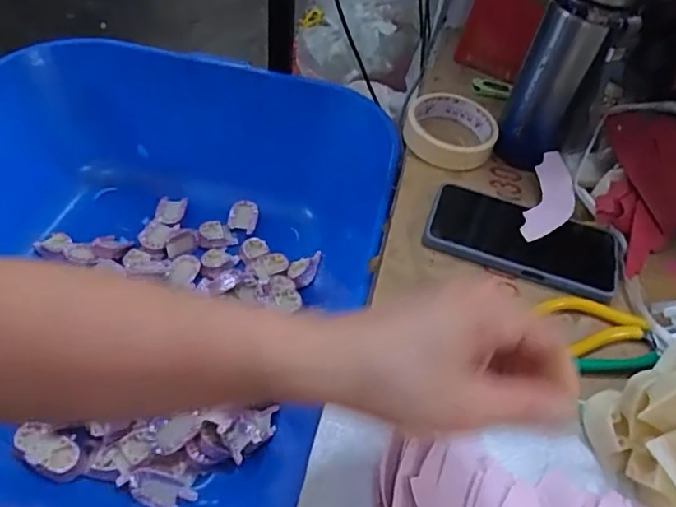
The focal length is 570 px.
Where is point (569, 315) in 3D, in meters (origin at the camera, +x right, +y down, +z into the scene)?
(0.187, 0.050, 0.462)

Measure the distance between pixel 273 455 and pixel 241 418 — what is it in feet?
0.159

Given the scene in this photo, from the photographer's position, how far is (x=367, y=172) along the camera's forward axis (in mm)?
758

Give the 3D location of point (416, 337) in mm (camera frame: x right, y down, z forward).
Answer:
(34, 36, 246)

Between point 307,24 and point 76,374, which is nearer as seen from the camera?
point 76,374

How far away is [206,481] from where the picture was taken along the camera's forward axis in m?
0.568

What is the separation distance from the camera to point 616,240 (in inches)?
19.66

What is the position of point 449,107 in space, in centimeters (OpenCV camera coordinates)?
(11.8, -15.5, 60.8)

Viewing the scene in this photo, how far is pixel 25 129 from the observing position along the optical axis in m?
0.771

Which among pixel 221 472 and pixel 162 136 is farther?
pixel 162 136

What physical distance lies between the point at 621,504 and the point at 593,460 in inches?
1.42

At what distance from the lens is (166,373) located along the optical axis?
0.854 feet

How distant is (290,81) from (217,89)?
0.102m

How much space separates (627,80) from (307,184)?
406 mm

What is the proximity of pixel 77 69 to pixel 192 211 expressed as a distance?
239 millimetres

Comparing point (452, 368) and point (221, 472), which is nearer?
point (452, 368)

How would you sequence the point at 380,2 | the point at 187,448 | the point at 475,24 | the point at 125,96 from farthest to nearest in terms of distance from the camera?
1. the point at 380,2
2. the point at 125,96
3. the point at 475,24
4. the point at 187,448

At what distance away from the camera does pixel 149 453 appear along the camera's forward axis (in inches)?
21.52

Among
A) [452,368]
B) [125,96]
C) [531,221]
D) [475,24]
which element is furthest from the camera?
[125,96]

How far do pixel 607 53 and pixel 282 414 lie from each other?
44.0cm

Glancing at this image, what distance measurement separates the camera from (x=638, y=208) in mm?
500

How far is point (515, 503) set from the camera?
33.7 cm

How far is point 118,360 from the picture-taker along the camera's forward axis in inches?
10.40
